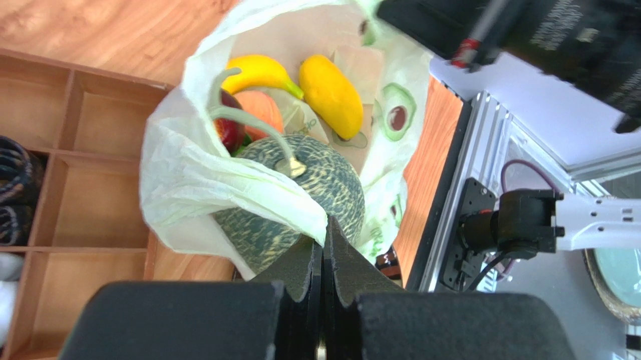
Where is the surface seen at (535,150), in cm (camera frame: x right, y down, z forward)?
(45.2, -7.0, 69.2)

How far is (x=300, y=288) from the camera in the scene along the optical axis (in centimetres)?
7.4

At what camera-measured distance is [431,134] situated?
56.4 cm

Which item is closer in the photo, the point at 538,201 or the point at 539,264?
the point at 538,201

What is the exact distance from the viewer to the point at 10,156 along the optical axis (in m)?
0.249

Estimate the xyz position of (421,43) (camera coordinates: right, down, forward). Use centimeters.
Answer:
(7.4, -10.7, 24.8)

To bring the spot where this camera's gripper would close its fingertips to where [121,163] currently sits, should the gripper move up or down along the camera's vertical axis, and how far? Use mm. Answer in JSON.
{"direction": "up", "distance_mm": 38}

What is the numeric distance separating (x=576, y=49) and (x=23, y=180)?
0.393 m

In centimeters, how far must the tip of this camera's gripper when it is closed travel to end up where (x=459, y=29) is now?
17.7

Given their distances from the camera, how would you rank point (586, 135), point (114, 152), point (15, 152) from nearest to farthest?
point (15, 152) → point (114, 152) → point (586, 135)

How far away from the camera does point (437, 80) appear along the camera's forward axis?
2.120 feet

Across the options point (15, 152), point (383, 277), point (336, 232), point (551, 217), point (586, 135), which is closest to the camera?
point (383, 277)

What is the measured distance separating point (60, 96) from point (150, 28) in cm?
13.2

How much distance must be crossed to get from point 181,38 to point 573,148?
77.4cm

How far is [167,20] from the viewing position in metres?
0.404

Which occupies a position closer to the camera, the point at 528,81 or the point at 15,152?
the point at 15,152

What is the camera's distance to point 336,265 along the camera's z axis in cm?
9.1

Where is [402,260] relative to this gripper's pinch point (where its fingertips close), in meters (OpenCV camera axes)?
(0.114, 0.094, 0.324)

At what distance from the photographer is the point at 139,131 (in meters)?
0.358

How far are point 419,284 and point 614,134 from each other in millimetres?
506

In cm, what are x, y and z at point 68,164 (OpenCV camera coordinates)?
(-24.6, -1.8, 30.8)

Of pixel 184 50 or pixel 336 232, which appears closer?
pixel 336 232

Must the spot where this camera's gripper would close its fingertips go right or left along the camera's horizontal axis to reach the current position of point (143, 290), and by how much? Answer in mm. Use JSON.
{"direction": "left", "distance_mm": 18}

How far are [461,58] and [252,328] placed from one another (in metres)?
0.239

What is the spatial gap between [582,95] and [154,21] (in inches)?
27.93

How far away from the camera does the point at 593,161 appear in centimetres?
69.1

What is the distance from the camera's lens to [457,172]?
57.5cm
